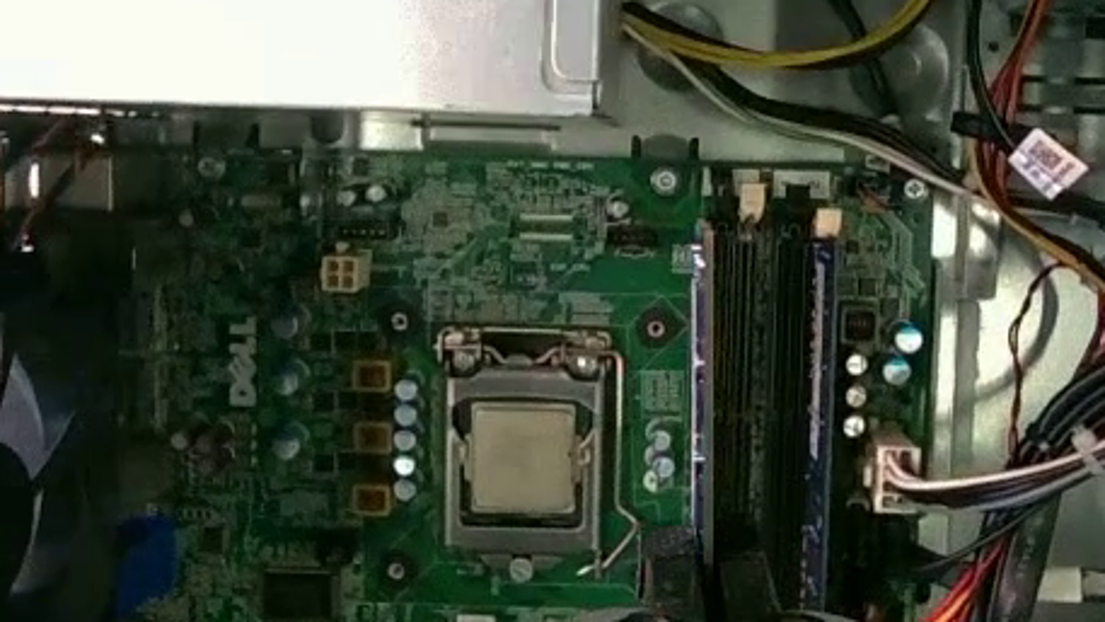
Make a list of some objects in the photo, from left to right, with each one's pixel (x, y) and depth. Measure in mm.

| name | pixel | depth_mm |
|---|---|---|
| silver CPU processor | [525, 410] | 276 |
| white cable connector | [891, 461] | 258 |
| white cable connector | [1065, 584] | 239 |

